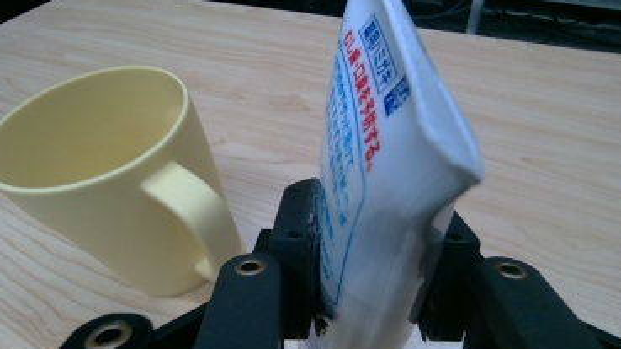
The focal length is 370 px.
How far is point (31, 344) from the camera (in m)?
0.20
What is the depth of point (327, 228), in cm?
7.8
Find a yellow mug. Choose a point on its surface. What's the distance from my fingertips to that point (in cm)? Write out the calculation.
Where the fingertips would meet: at (357, 220), depth: about 11.2 cm
Yellow mug: at (95, 155), depth: about 20.1 cm
Forward = object depth - fingertip depth = 20.1 - 11.2 = 8.9 cm
Right of the fingertips: about -13.8 cm
Down from the fingertips: about -3.0 cm
Straight-line distance = sqrt(forward^2 + right^2 + down^2) = sqrt(8.9^2 + (-13.8)^2 + (-3.0)^2) = 16.7 cm
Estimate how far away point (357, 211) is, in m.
0.07
